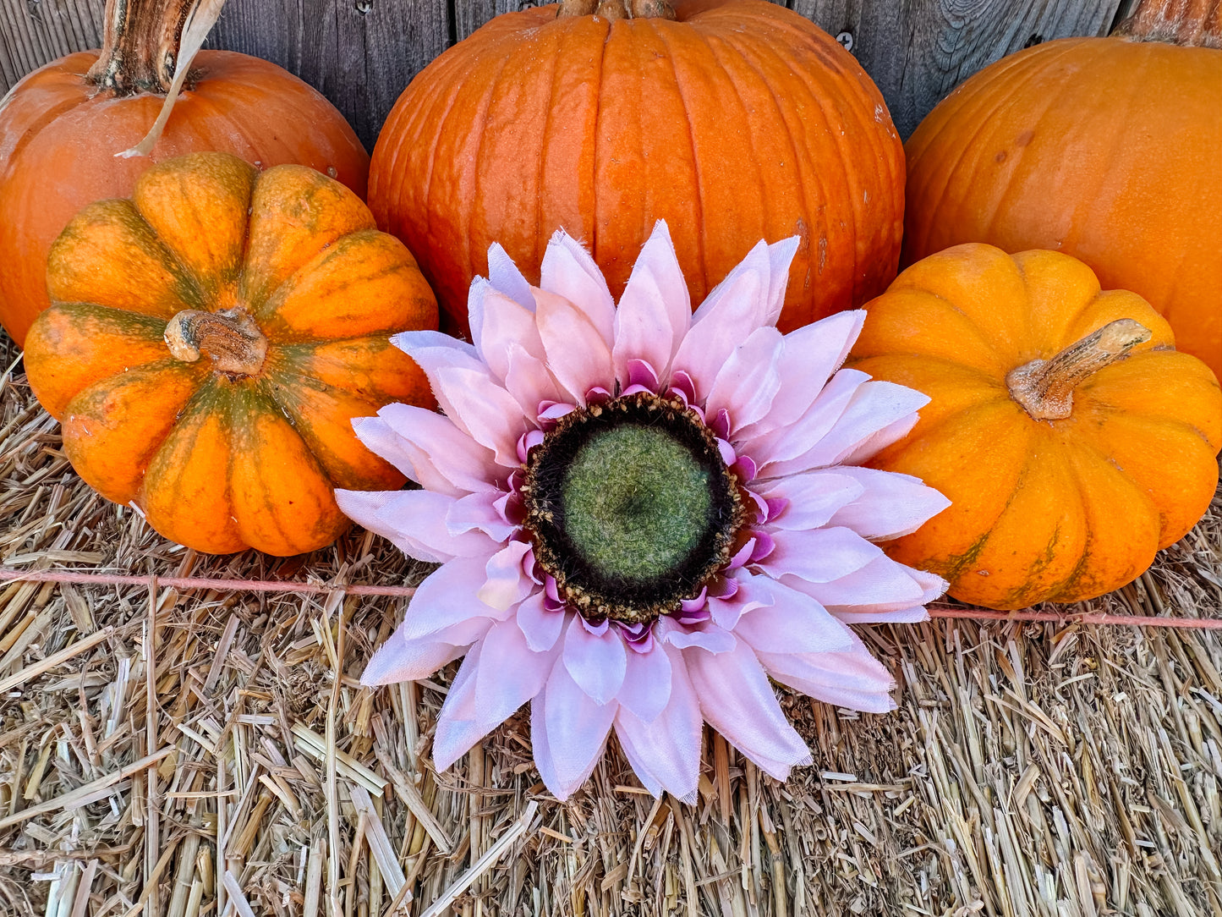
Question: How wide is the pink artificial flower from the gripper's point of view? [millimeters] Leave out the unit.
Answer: 153

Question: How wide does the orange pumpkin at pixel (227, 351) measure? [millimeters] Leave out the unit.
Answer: 111

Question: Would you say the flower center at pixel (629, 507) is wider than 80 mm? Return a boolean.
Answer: False

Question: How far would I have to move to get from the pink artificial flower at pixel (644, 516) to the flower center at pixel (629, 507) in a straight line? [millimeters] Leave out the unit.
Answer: 4

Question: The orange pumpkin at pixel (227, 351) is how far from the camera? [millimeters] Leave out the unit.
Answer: 290

